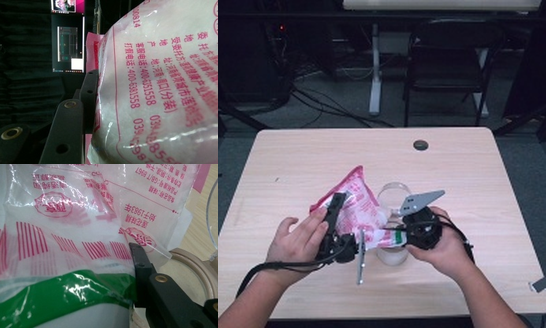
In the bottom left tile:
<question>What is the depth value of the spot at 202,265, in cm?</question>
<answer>11.9 centimetres</answer>
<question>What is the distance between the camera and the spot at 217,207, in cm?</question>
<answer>10.5 centimetres</answer>
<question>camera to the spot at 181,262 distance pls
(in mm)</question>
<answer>116 millimetres</answer>
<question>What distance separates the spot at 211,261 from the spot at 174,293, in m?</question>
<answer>0.081 metres</answer>
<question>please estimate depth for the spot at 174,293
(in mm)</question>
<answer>61 millimetres</answer>
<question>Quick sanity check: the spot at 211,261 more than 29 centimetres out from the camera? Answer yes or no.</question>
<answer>No</answer>
